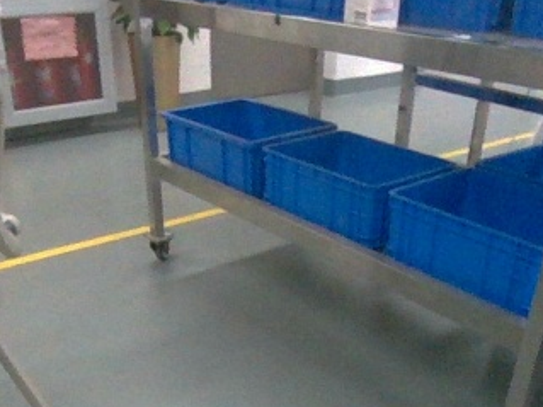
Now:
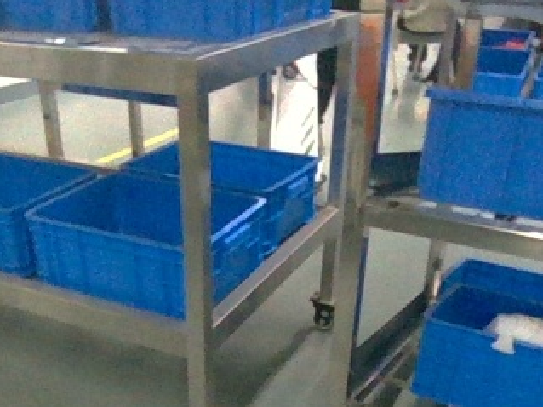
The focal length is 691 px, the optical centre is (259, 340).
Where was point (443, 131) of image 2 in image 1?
out of view
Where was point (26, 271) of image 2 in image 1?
[375, 243]
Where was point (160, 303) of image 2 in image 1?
[502, 296]
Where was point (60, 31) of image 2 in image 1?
[458, 29]
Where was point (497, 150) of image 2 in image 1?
out of view
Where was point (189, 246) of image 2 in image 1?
out of view
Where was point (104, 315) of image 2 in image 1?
[442, 297]
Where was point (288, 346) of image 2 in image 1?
out of view
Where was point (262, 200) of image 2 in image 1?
out of view
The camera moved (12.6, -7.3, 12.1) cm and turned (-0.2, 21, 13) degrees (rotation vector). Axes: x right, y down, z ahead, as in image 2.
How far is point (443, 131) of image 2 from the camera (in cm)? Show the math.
Same point in image 1: out of view, so can't triangulate
Depth by eye ≈ 108.3 cm
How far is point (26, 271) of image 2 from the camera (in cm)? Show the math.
Same point in image 1: (375, 243)
Lens distortion: small
With the camera's turn undone = (375, 243) rotated by (0.2, -21, -13) degrees = (95, 245)
Disparity in x = 95 − 26 = 69 px
Pixels from centre = 95 − 259 = -164 px
Depth = (focal length × move right − pixels from centre × move ahead) ÷ disparity = (691 × 12.6 − (-164) × 12.1) ÷ 69 = (8706.6 − (-1984.4)) ÷ 69 = 10691 ÷ 69 = 154.9 cm
